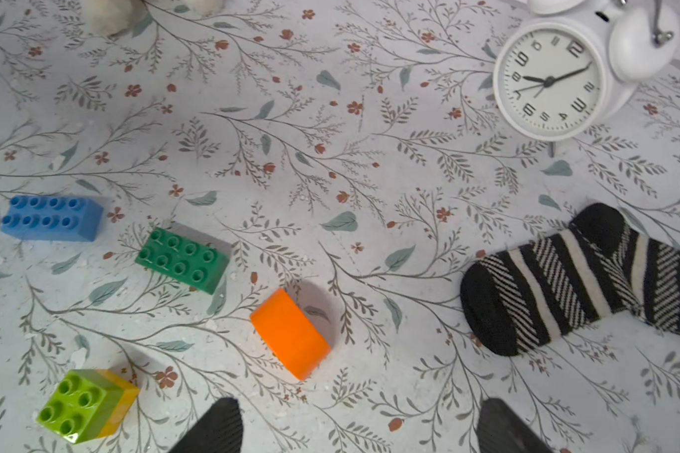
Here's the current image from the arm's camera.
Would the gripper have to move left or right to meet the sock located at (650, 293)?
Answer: Right.
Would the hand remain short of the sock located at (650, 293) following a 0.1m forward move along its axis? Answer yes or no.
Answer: Yes.
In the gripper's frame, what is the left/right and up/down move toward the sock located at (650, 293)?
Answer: Right: 0.253m, down: 0.090m.
